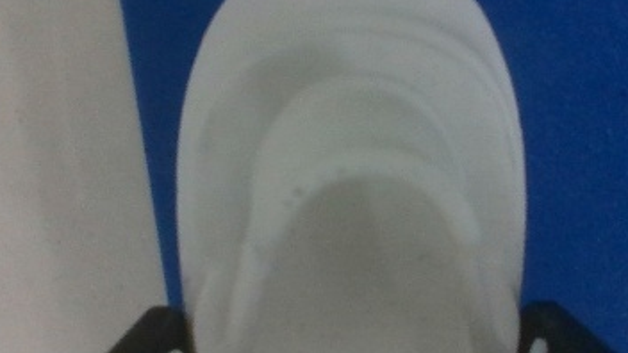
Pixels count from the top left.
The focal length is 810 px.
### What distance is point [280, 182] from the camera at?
About 12 centimetres.

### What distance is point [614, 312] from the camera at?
About 13 centimetres.

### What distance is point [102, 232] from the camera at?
About 15 centimetres.

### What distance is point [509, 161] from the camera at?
About 13 centimetres.

